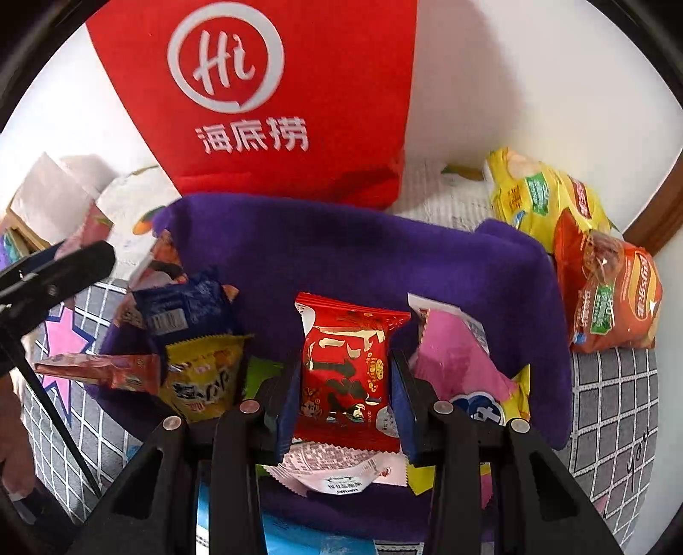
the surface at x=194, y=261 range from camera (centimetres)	20.4
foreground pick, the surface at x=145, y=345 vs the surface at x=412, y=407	surface at x=412, y=407
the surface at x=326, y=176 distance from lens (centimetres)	18.3
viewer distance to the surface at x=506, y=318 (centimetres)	16.6
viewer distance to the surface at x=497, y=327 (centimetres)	16.7
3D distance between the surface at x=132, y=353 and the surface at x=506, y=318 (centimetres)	28.7
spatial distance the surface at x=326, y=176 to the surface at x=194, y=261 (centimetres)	13.6
